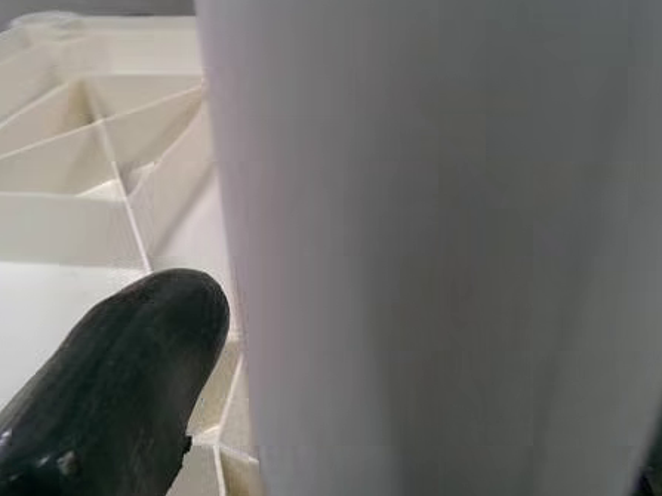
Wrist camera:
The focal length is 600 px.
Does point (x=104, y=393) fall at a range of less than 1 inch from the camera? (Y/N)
N
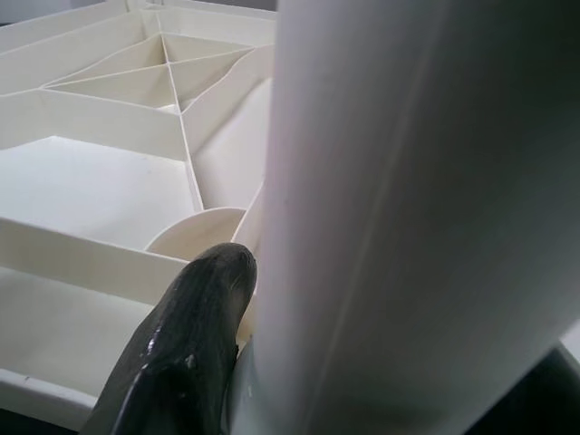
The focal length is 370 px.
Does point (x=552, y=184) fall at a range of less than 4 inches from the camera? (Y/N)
Y
